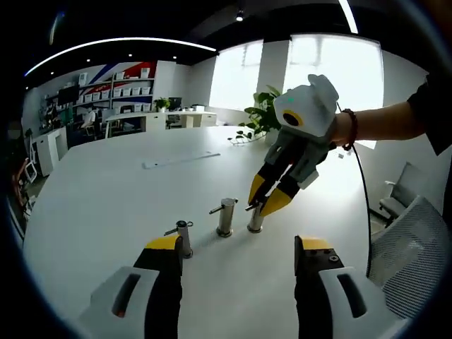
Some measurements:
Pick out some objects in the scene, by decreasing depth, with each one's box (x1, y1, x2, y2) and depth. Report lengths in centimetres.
white storage box: [142, 87, 150, 95]; 370.8 cm
white storage box: [141, 68, 150, 78]; 341.5 cm
black monitor: [168, 97, 182, 111]; 331.1 cm
green potted plant: [154, 97, 170, 112]; 273.2 cm
green potted plant: [236, 85, 281, 144]; 77.3 cm

